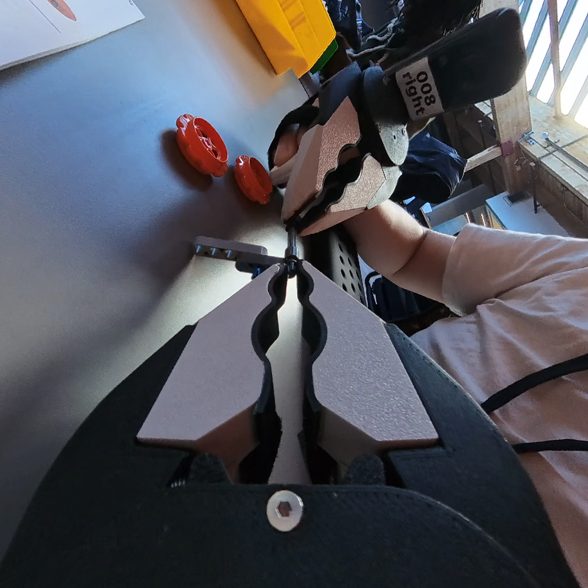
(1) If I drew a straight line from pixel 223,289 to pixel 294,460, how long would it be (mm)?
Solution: 102 mm
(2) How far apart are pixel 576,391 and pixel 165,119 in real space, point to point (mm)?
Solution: 374 mm
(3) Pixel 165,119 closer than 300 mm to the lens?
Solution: Yes
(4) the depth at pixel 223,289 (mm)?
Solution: 175 mm
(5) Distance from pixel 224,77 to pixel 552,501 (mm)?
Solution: 444 mm
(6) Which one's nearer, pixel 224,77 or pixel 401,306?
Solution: Pixel 224,77
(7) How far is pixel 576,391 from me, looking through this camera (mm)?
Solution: 261 mm
